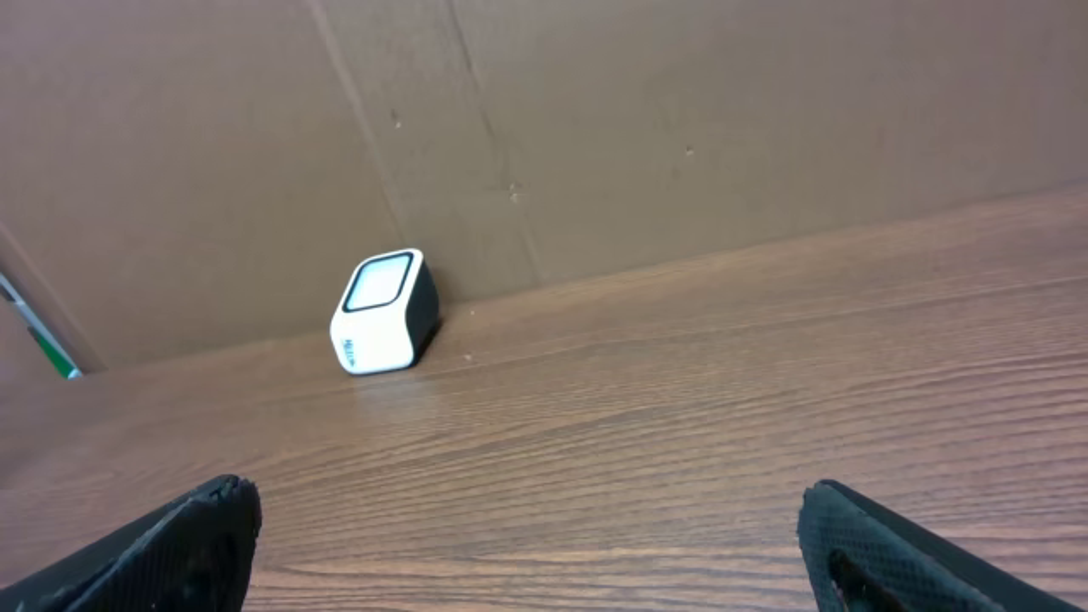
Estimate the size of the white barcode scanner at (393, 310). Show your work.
Real span ≈ 11.8 cm
Opposite edges: (329, 323), (438, 302)
Apparent span = √((438 − 329)² + (323 − 302)²) = 111 px
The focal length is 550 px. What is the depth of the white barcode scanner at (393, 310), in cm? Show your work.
Distance = focal length × real span ÷ apparent span = 550 × 11.8 ÷ 111 = 58.5 cm
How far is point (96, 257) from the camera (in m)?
0.784
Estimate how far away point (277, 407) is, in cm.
57.9
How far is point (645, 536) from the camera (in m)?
0.306
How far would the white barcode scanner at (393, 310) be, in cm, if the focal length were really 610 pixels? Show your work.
Distance = focal length × real span ÷ apparent span = 610 × 11.8 ÷ 111 = 64.8 cm
